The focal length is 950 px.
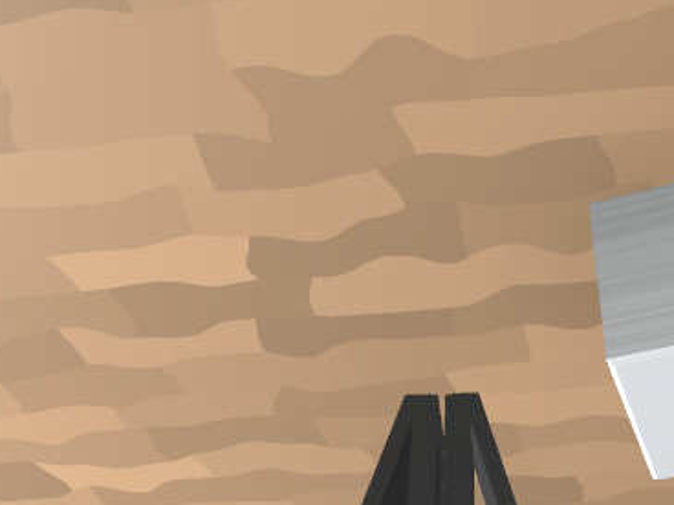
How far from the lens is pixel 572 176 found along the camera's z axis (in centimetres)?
22.0

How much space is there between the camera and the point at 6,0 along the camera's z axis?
20.5 cm

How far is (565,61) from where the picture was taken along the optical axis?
198 mm

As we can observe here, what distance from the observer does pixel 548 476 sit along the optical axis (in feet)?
1.039

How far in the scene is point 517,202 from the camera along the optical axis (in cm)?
22.8

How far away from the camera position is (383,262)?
24.9cm

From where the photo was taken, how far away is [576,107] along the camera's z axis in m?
0.206
